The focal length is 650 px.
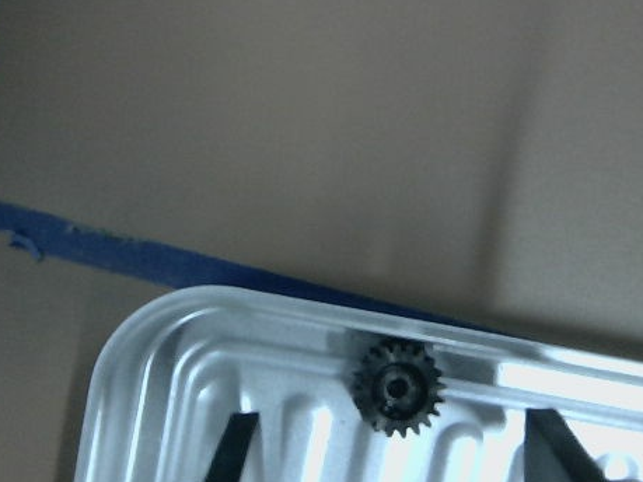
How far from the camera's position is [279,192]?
0.525 feet

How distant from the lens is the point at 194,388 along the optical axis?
0.165 metres

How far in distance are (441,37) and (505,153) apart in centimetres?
3.2

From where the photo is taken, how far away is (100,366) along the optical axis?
161mm

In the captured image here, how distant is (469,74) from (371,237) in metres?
0.046

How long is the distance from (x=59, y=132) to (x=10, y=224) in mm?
26

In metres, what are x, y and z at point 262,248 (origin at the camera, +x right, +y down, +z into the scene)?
(-0.015, 0.002, 0.162)

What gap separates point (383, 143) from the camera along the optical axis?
158 millimetres

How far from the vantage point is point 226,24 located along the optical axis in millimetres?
154

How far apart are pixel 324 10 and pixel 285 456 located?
0.363 ft

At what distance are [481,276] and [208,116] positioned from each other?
0.078 meters

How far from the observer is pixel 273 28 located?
6.06 inches

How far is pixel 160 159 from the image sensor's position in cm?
15.9

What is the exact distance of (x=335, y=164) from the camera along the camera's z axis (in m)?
0.159

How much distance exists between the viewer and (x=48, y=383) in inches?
6.61

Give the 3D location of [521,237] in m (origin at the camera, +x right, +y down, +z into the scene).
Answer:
(0.050, -0.001, 0.161)

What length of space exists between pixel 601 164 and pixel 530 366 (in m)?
0.053

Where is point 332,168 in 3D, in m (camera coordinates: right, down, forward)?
(0.003, -0.018, 0.159)
